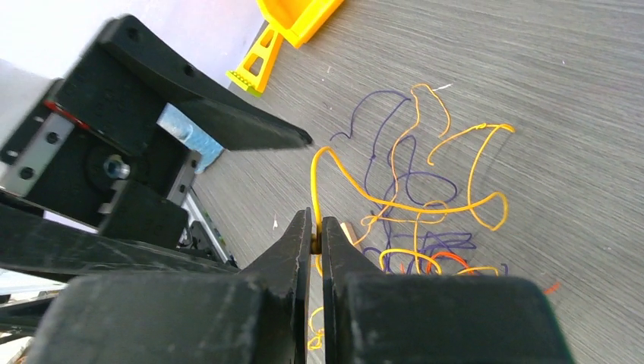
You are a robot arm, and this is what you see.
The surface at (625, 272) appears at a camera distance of 242 millimetres.
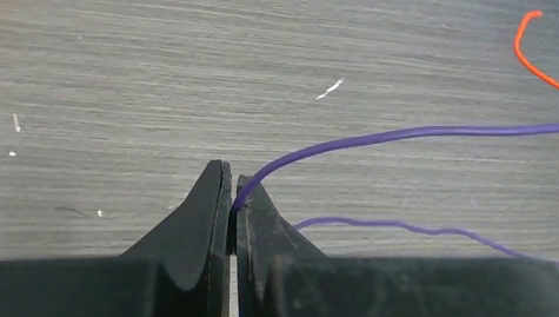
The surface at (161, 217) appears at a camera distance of 270 millimetres.
